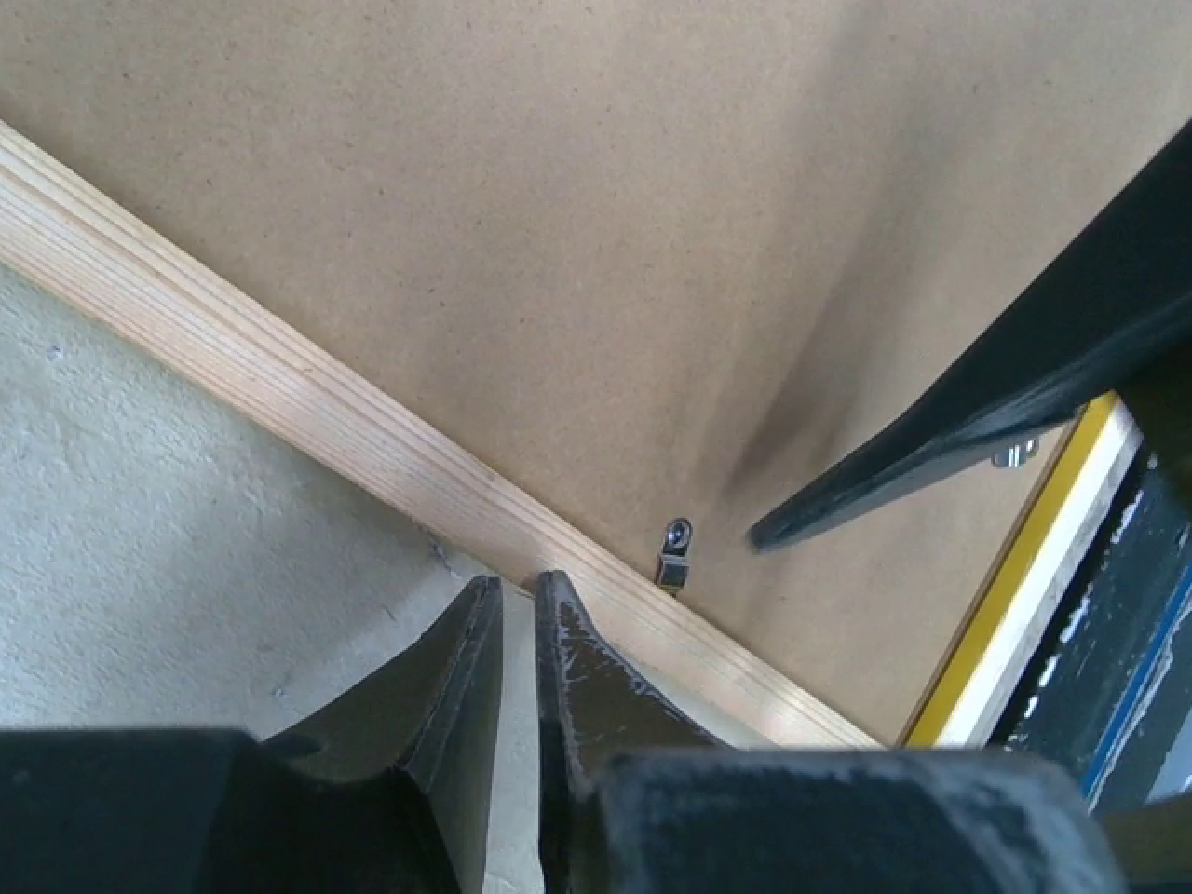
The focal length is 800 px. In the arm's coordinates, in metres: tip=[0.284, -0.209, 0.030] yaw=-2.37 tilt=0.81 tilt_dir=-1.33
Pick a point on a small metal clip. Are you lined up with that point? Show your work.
Small metal clip: pixel (680, 531)
Where the gripper would land, going straight down: (498, 574)
Gap right in the image ≈ 0.044 m
Gap up in the image ≈ 0.003 m
Image right, in the arm's axes = (cos(yaw), sin(yaw)) = (cos(-2.37), sin(-2.37)) = (-0.717, -0.697)
Image up, in the arm's axes = (-sin(yaw), cos(yaw)) = (0.697, -0.717)
Move = gap right · image right + gap up · image up = 0.044 · (-0.717, -0.697) + 0.003 · (0.697, -0.717) = (-0.029, -0.033) m
Target = tip + move = (0.284, -0.209) + (-0.029, -0.033) = (0.255, -0.242) m
Distance to move = √((-0.029)² + (-0.033)²) = 0.044 m
Lined up (within 0.02 m)? 0.044 ≥ 0.02, so no
